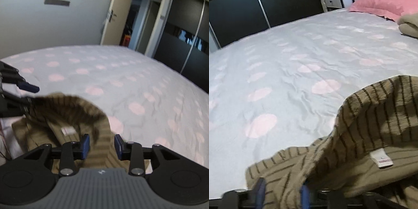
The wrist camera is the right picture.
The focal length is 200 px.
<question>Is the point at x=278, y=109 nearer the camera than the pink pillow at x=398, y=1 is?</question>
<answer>Yes</answer>
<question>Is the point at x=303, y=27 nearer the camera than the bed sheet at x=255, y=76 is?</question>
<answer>No</answer>
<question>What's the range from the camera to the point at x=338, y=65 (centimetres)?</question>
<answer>54.2cm</answer>
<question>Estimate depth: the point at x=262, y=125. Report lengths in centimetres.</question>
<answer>38.3cm</answer>
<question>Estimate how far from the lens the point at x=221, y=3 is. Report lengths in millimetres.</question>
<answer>1965mm</answer>
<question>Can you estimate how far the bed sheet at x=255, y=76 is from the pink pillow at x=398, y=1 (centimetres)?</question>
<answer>84.7cm</answer>
